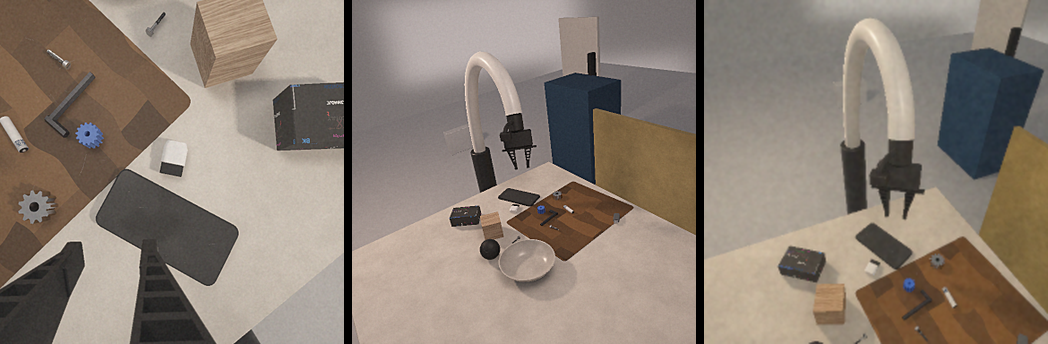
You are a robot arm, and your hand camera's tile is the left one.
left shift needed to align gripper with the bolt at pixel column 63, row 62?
Yes.

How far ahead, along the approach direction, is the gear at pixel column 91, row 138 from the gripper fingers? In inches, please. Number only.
4.9

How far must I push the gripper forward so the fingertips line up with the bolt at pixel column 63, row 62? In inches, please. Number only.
6.5

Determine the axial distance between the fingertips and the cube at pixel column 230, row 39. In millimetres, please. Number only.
110

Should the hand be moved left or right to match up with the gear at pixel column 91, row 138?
left

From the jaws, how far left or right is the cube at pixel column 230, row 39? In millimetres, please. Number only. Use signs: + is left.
-90

